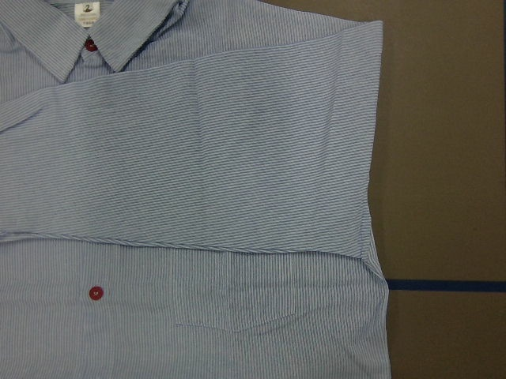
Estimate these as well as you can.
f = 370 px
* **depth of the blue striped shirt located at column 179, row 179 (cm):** 35
